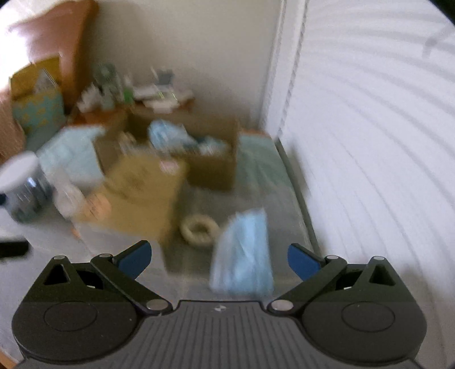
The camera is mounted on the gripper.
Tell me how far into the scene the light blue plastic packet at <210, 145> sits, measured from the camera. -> 14.1 in
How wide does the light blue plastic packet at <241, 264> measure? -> 2.2 in
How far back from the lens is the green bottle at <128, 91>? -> 28.5 in
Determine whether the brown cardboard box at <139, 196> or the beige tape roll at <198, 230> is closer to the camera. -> the brown cardboard box
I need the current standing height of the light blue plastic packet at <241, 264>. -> 1.7 in
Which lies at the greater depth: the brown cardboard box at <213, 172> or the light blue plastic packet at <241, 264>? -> the brown cardboard box
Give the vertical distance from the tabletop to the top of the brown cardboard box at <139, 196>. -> 2.4 in
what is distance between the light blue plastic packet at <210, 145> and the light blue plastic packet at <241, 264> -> 8.8 in
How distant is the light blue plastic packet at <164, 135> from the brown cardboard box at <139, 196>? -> 6.0 in
